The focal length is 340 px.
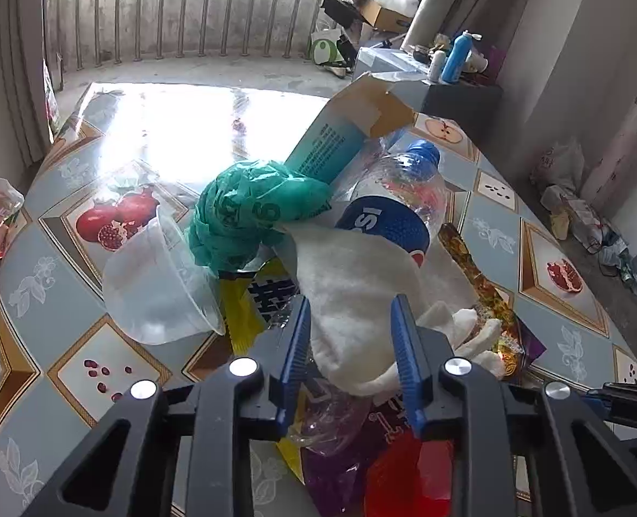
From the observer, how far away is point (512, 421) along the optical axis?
0.209ft

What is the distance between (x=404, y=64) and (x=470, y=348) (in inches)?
43.06

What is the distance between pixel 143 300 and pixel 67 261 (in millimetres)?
120

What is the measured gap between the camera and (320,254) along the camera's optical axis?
0.162 metres

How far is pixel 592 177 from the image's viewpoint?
120.5 cm

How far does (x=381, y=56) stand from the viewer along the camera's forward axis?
3.288 feet

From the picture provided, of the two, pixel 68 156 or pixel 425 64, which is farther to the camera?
pixel 425 64

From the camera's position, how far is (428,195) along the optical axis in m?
0.226

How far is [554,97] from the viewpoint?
1059mm

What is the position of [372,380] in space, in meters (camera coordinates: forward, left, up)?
(0.127, -0.021, -0.049)

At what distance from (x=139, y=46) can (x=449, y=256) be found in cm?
231.1

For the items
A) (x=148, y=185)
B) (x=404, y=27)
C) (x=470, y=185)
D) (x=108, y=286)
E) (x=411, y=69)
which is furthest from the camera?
(x=404, y=27)

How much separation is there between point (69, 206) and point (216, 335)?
201 mm

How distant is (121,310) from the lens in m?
0.172

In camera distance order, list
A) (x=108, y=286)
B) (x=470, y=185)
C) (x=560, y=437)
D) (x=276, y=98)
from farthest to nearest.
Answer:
1. (x=276, y=98)
2. (x=470, y=185)
3. (x=108, y=286)
4. (x=560, y=437)

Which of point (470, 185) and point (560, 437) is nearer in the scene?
point (560, 437)

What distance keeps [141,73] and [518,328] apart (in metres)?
2.137

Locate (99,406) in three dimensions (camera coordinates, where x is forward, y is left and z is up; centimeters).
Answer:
(16.2, 13.9, -9.5)

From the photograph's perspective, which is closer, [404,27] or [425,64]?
[425,64]

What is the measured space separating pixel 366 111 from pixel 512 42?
5.040 ft

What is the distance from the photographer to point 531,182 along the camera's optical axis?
1.394 m

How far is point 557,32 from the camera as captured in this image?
0.858 m

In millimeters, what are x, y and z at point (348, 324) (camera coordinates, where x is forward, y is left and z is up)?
(136, -12, -27)
